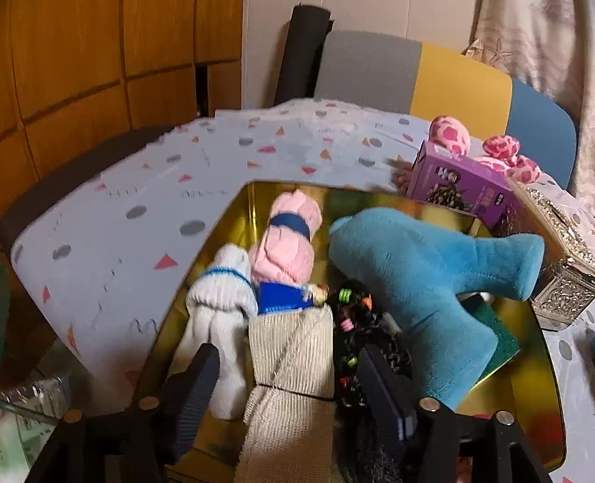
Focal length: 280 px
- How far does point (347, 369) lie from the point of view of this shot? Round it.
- About 14 cm from the camera.
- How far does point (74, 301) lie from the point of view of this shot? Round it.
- About 21 cm from the camera.
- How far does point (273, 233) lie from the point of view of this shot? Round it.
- About 23 cm from the camera.
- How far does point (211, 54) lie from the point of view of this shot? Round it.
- About 101 cm from the camera.
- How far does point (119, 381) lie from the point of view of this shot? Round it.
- About 16 cm from the camera.
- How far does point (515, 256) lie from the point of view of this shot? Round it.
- About 15 cm from the camera.
